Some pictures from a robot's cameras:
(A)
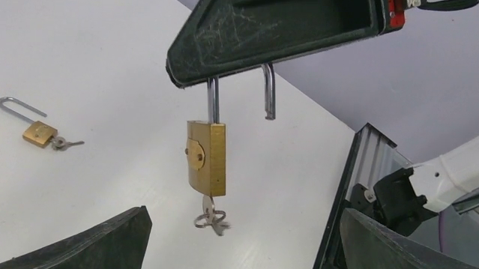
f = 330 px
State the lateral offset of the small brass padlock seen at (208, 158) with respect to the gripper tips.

Left by 0.016 meters.

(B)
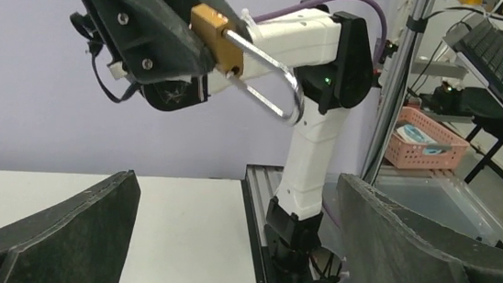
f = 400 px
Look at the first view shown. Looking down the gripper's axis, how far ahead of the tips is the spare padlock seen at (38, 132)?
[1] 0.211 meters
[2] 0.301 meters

1

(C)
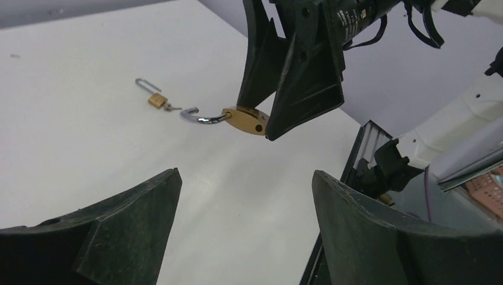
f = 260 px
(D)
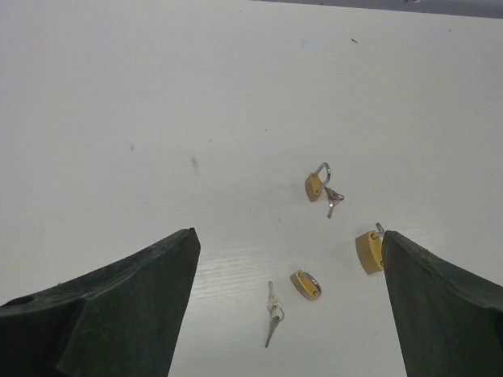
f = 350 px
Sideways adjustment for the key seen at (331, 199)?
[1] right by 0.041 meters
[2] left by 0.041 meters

1

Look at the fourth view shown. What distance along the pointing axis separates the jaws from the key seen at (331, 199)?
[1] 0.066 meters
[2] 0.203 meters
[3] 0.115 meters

2

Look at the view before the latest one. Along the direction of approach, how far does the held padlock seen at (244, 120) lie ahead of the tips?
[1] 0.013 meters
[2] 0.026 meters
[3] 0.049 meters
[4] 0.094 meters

4

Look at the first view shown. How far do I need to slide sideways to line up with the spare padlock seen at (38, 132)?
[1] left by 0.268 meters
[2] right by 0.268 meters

1

